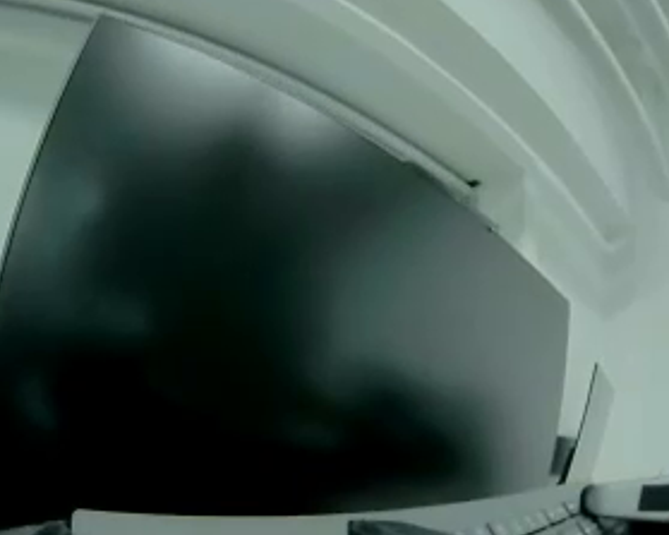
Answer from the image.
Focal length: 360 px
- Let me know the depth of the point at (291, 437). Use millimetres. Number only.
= 175
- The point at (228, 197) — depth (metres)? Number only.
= 0.175
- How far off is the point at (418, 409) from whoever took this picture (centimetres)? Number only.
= 24.1
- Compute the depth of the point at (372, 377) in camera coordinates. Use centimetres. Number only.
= 21.7
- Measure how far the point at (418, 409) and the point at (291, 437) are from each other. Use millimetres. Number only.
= 104
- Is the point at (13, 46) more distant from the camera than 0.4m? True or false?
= True.
